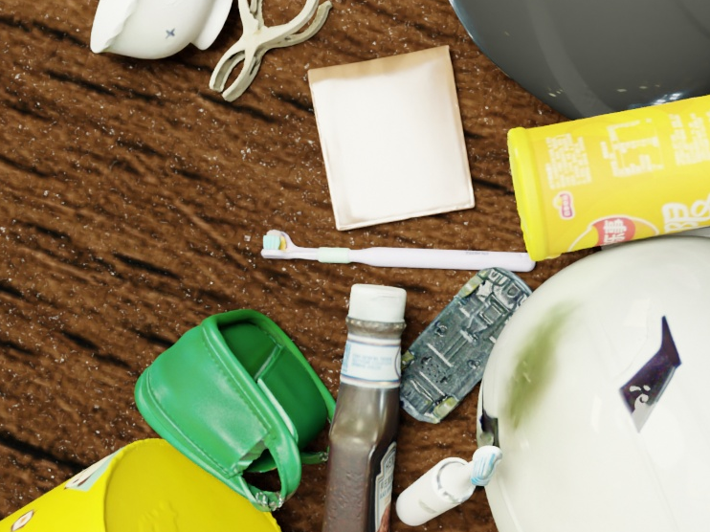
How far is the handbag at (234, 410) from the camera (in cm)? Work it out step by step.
Endpoints: (183, 334), (321, 461)
Real size ≈ 12.0 cm
Size in the image = √((321 - 183)² + (461 - 334)²) = 188 px
Focal length ≈ 880 px
Distance = focal length × real size / size in the image = 880 × 12.0 / 188 = 56.2 cm
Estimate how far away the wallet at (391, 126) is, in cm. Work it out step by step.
Endpoints: (377, 58), (405, 219)
Real size ≈ 11.4 cm
Size in the image = √((405 - 377)² + (219 - 58)²) = 163 px
Distance = focal length × real size / size in the image = 880 × 11.4 / 163 = 61.5 cm
